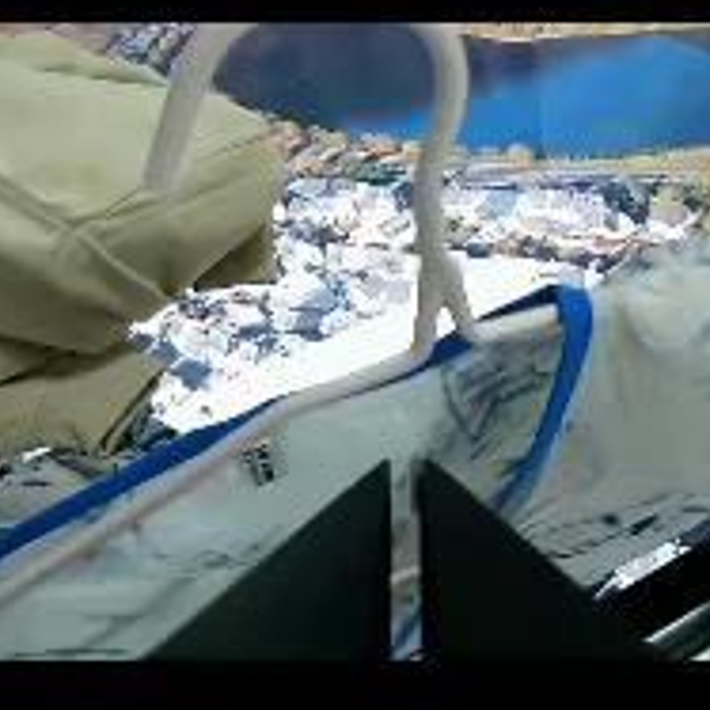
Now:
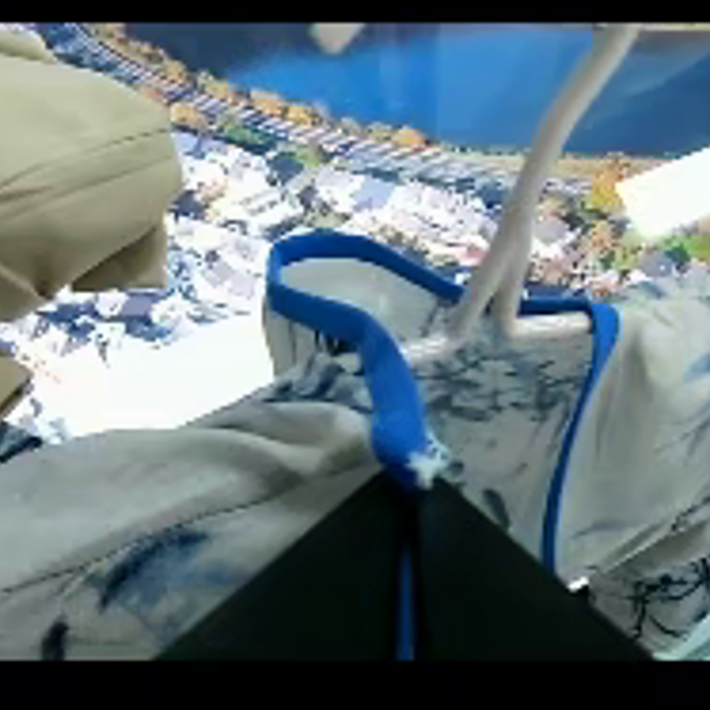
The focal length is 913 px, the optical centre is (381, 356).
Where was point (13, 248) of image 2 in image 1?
[138, 254]
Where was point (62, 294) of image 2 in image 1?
[188, 294]
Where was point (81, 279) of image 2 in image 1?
[201, 278]
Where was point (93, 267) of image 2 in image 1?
[210, 267]
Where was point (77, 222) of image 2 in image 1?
[193, 226]
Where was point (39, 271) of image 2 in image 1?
[163, 273]
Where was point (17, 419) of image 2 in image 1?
[152, 407]
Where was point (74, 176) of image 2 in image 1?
[187, 186]
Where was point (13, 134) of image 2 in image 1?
[133, 153]
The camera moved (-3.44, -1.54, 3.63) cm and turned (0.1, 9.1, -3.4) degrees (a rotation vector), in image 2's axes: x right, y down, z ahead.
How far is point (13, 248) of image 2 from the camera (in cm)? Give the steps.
Same point in image 1: (138, 254)
Lens distortion: small
With the camera's turn undone = (138, 254) rotated by (-0.1, -9.1, 3.4) degrees = (-18, 230)
Disparity in x = -18 - 13 = -31 px
Pixels from centre = -18 - 381 = -399 px
Depth = (focal length · move right - pixels from centre · move ahead) / disparity = (913 · (-3.44) - (-399) · 3.63) / (-31) = (-3140.72 - (-1448.37)) / (-31) = -1692.35 / (-31) = 54.6 cm
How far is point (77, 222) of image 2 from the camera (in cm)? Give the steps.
Same point in image 1: (193, 226)
Lens distortion: small
With the camera's turn undone = (193, 226) rotated by (-0.1, -9.1, 3.4) degrees = (44, 206)
Disparity in x = 44 - 77 = -33 px
Pixels from centre = 44 - 381 = -337 px
Depth = (focal length · move right - pixels from centre · move ahead) / disparity = (913 · (-3.44) - (-337) · 3.63) / (-33) = (-3140.72 - (-1223.31)) / (-33) = -1917.41 / (-33) = 58.1 cm
